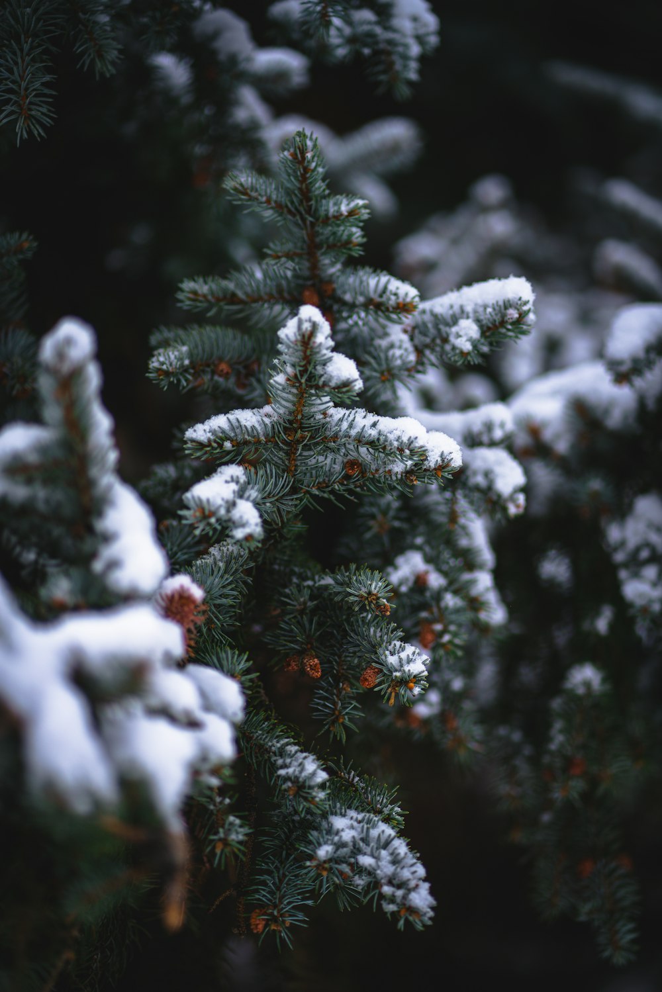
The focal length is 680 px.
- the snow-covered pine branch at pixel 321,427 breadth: 8.7 inches
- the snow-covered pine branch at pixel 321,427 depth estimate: 22.6 inches
